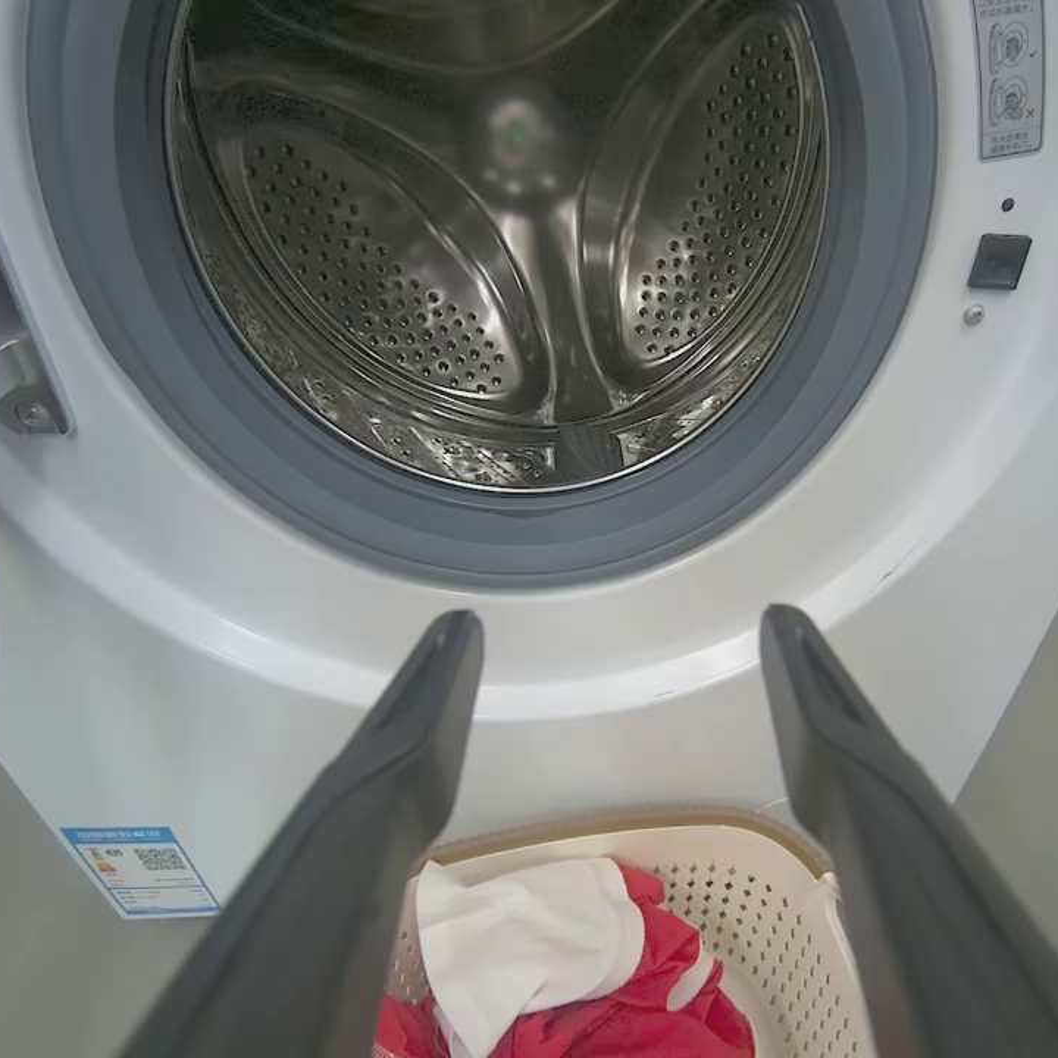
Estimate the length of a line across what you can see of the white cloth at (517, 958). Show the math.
True size ≈ 12.5 cm
Edges: (423, 961), (641, 955)
Size in the image = √((641 − 423)² + (961 − 955)²) = 218 px
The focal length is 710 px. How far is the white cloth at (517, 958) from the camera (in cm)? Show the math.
Depth = focal length × true size ÷ size in the image = 710 × 12.5 ÷ 218 = 40.7 cm
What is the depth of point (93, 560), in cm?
33.6
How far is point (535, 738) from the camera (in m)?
0.450
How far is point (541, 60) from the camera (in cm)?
55.6
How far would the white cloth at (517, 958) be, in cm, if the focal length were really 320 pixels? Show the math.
Depth = focal length × true size ÷ size in the image = 320 × 12.5 ÷ 218 = 18.3 cm
